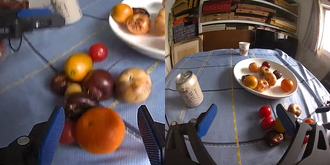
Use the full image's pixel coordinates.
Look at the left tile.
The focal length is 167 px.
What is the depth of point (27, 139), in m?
0.073
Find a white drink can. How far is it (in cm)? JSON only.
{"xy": [66, 5], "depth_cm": 36.9}
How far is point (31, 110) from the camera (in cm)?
21.6
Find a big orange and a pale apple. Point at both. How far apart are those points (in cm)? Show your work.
Big orange: pixel (100, 130), depth: about 13.6 cm
Pale apple: pixel (133, 84), depth: about 17.7 cm
Offset across the image: about 5.1 cm
Depth offset = 17.7 - 13.6 = 4.1 cm
Distance = sqrt(offset across the image^2 + depth offset^2) = sqrt(5.1^2 + 4.1^2) = 6.5 cm
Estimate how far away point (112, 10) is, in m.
0.291
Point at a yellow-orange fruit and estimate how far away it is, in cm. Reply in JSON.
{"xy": [78, 67], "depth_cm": 20.2}
